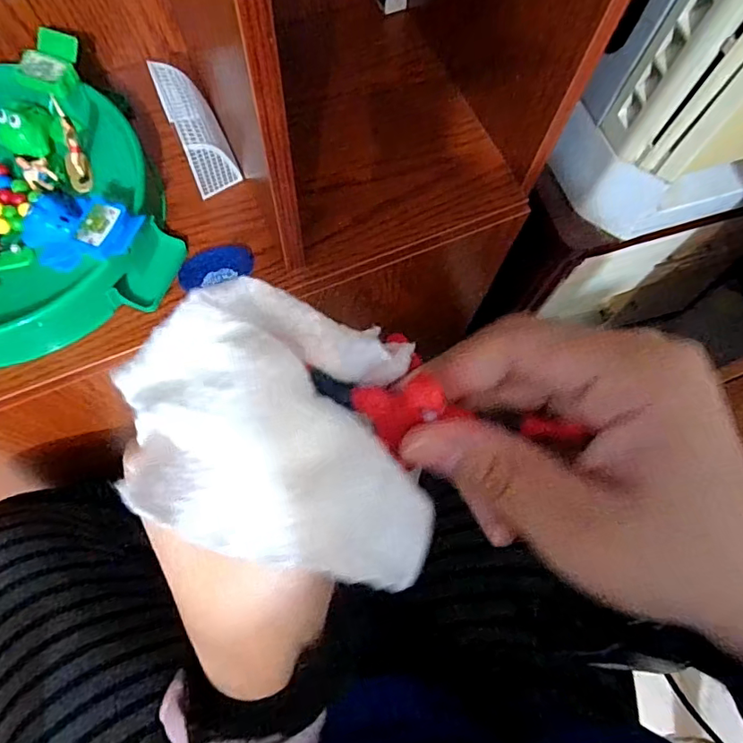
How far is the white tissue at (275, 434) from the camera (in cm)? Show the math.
Edges: (120, 497), (429, 497)
Physical span ≈ 7.9 cm
Apparent span = 429 − 120 = 309 px
Focal length ≈ 510 px
Distance = focal length × physical span / apparent span = 510 × 7.9 / 309 = 13.0 cm
